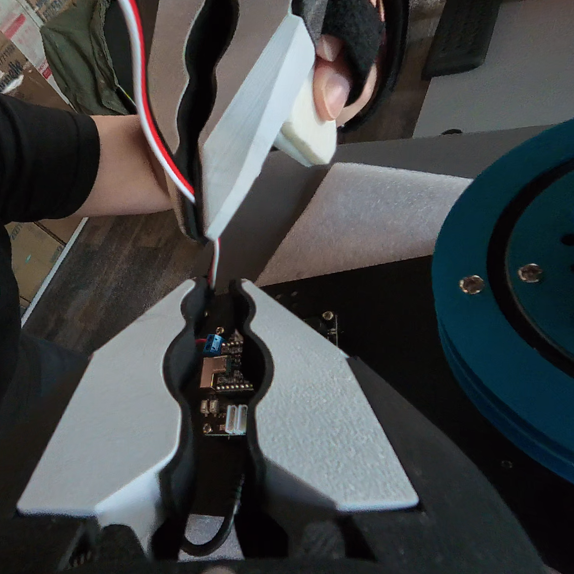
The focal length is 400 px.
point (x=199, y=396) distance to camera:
220 mm
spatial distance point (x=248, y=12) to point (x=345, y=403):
118 mm
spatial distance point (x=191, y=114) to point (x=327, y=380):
96 mm
